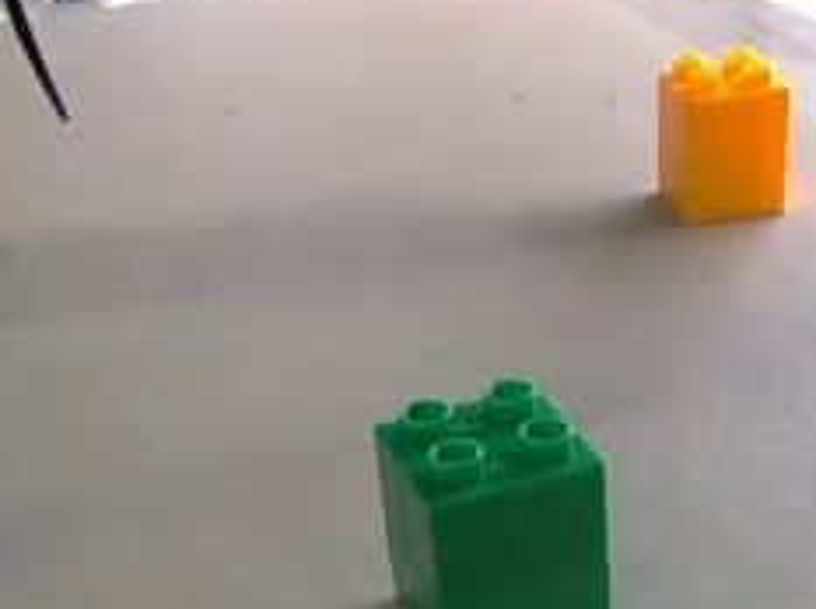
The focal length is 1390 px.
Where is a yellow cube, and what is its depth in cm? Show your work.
Position in the image: (723, 134)
Opposite edges: (726, 50), (726, 222)
Span in pixels = 222 − 50 = 172 px
Actual span ≈ 4.8 cm
Distance from the camera = focal length × actual span / span in pixels = 1390 × 4.8 / 172 = 38.8 cm
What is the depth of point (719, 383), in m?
0.311
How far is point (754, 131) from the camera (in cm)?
37.8
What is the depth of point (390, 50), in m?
0.589
